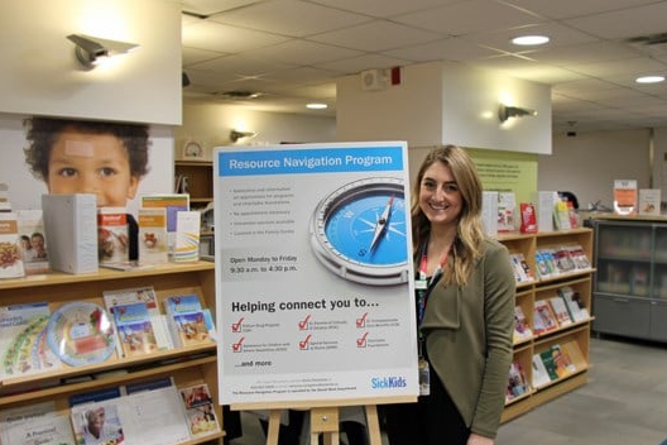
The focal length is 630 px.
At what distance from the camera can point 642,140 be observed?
36.3ft

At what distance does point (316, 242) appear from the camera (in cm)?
198

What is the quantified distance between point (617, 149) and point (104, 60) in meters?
10.4

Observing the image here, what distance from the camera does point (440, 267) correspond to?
207cm

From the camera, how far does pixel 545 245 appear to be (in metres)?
5.20

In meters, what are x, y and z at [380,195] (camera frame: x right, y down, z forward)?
(0.15, -0.09, 2.01)

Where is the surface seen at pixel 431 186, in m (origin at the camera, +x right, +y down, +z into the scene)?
(0.32, -0.12, 2.07)

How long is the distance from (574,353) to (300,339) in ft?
13.4

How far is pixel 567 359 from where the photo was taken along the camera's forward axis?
17.2 feet

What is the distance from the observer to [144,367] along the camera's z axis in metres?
2.87

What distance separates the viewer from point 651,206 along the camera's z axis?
6.82 metres

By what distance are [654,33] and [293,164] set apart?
329 centimetres

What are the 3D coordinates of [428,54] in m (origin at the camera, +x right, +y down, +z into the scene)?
(0.73, -1.28, 4.82)

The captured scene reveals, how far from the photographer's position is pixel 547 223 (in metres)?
5.04

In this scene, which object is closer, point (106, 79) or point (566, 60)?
point (106, 79)

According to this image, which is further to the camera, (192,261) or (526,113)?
(526,113)

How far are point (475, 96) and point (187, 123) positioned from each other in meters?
3.96

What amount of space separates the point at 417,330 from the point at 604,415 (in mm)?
3285

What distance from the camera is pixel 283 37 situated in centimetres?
433

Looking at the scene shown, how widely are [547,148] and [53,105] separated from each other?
4.72m

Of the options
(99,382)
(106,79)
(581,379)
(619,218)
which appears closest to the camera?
(99,382)

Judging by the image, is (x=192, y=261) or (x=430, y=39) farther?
(x=430, y=39)

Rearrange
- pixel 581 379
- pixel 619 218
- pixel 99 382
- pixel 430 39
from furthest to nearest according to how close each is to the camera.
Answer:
pixel 619 218 > pixel 581 379 > pixel 430 39 > pixel 99 382
